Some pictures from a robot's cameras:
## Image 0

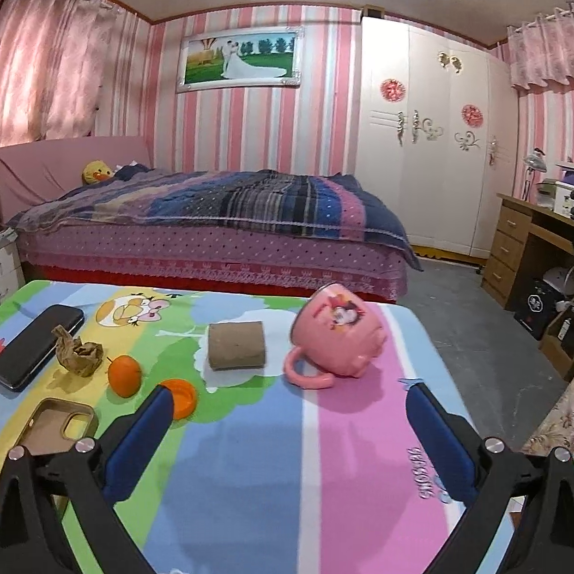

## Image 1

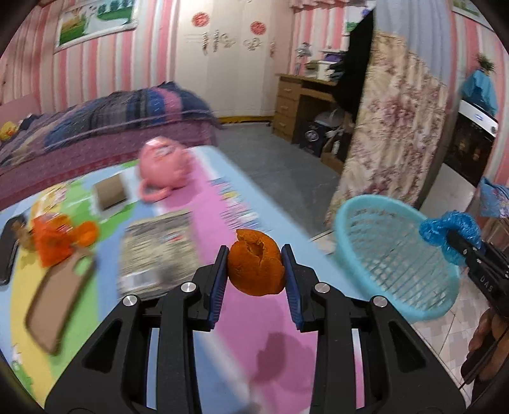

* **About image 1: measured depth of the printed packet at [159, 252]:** 182 mm
